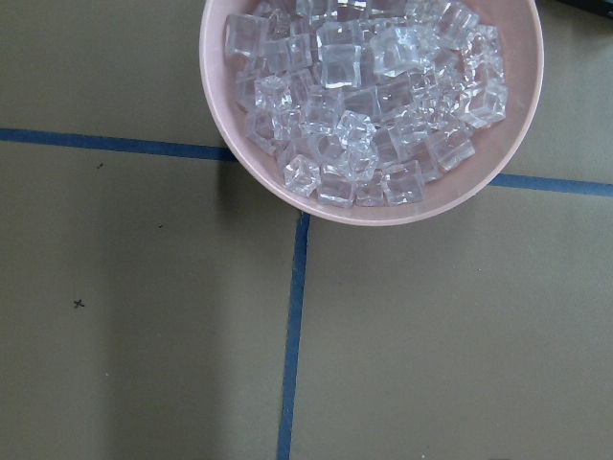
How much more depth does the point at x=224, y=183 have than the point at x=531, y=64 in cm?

7.1 centimeters

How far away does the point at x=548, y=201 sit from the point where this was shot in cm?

36.0 centimeters

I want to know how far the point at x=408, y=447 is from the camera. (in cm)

35.4 centimeters

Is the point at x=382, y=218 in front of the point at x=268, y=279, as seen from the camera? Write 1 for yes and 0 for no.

1

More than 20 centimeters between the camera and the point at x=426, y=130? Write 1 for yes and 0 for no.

1

